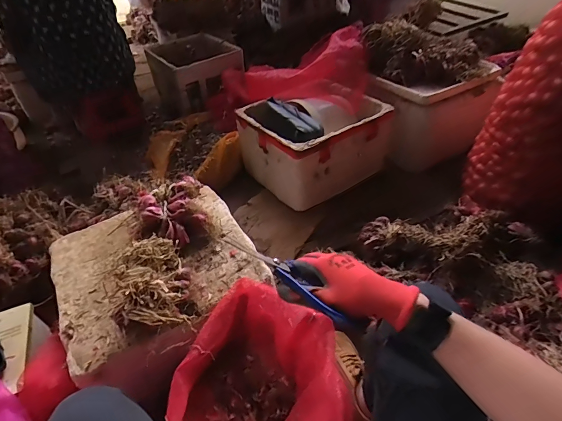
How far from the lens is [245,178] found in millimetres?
1599

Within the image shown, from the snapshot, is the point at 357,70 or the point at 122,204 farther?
the point at 357,70

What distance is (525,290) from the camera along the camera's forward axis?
1.017 m

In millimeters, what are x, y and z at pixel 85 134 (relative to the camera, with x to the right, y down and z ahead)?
(-1073, -418, 1807)

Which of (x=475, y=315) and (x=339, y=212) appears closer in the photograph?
(x=475, y=315)

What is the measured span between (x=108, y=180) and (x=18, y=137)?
1.074 meters

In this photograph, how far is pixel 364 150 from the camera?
1.501m

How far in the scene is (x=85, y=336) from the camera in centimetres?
67.5

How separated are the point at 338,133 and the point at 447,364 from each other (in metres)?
0.963

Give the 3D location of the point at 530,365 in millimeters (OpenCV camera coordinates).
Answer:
(247, 154, 352)

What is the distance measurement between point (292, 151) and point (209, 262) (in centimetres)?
55.0

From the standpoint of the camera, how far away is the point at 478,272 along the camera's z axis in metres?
1.026

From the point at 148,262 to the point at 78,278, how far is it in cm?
21.9

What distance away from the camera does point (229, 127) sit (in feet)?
5.592

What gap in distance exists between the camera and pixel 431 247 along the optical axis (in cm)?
107.6

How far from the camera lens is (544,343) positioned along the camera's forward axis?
91.0cm

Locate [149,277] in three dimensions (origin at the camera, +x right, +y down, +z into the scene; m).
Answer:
(-0.260, 0.133, 0.659)

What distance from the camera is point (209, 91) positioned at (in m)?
1.930

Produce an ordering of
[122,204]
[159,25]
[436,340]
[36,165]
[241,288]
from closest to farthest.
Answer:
[436,340], [241,288], [122,204], [36,165], [159,25]

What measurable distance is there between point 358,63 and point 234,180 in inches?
29.37

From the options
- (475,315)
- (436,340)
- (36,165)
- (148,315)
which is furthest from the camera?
(36,165)

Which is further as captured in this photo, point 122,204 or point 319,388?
point 122,204

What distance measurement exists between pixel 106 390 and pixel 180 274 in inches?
11.24
